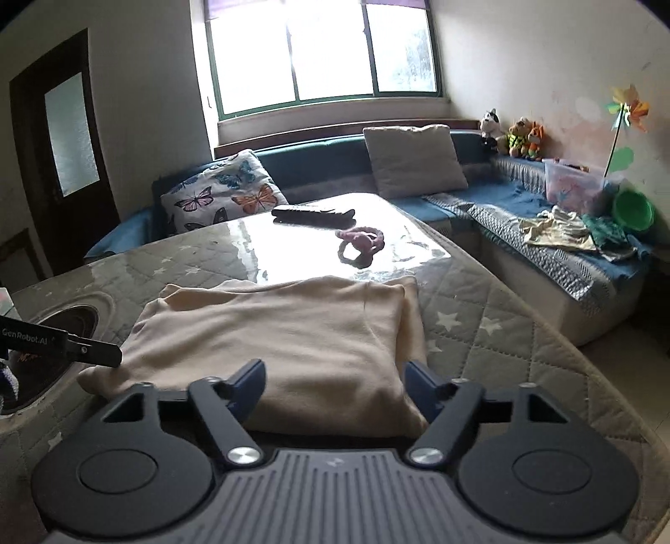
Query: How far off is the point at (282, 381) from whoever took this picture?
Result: Around 17.7 centimeters.
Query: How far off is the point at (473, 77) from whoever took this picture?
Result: Around 190.3 centimeters.
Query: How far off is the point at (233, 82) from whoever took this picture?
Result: Around 209.6 centimeters.
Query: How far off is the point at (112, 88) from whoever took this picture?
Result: Around 131.4 centimeters.
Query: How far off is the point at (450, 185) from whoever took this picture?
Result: Around 173.8 centimeters.
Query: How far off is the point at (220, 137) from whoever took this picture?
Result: Around 217.4 centimeters.
